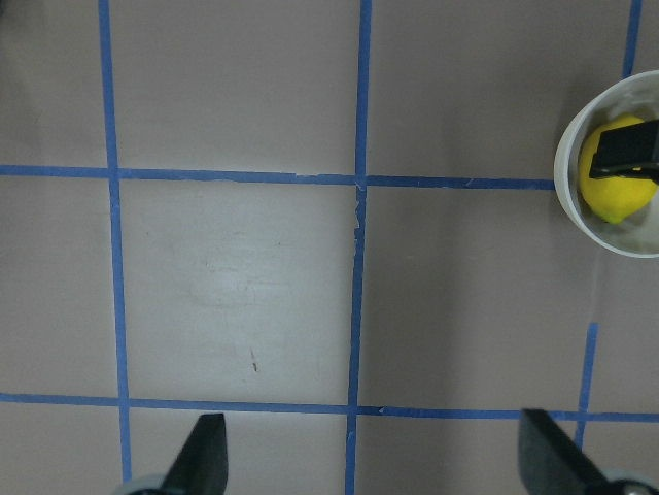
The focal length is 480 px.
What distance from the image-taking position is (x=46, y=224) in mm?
470

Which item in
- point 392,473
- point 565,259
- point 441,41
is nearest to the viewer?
point 441,41

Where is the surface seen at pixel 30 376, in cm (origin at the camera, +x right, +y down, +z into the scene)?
(-31.6, 13.3, 49.8)

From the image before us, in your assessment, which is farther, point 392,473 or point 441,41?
point 392,473

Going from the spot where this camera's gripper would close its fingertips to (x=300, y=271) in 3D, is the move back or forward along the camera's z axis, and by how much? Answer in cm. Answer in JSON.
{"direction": "forward", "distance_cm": 31.5}

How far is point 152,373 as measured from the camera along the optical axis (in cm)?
49.6

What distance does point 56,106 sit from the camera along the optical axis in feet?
1.478

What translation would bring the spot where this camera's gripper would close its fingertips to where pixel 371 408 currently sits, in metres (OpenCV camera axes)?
(0.028, 0.109, 0.339)

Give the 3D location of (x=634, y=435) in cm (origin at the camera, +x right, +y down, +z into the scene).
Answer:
(31.9, 19.6, 50.2)

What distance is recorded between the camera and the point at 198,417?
50.4cm

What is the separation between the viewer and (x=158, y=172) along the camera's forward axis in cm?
45.9

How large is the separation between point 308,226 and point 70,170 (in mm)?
235

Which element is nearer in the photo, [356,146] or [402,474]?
[356,146]

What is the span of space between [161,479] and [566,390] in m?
0.441

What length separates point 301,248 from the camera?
471 mm

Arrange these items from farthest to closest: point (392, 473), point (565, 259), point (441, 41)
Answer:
point (392, 473)
point (565, 259)
point (441, 41)

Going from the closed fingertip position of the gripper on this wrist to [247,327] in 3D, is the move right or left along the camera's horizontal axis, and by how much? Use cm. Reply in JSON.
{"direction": "left", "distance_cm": 9.9}

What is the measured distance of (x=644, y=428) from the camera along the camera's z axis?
500mm

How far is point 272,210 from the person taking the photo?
0.465 metres

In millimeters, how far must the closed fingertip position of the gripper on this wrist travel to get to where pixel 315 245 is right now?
317

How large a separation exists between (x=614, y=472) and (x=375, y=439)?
0.259 metres

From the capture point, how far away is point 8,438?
511 millimetres

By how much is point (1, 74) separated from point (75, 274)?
0.655ft

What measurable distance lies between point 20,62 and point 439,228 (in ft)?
1.397

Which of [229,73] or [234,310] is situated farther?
[234,310]

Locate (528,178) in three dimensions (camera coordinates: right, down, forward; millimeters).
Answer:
(188, -67, 457)

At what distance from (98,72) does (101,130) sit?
0.172 ft
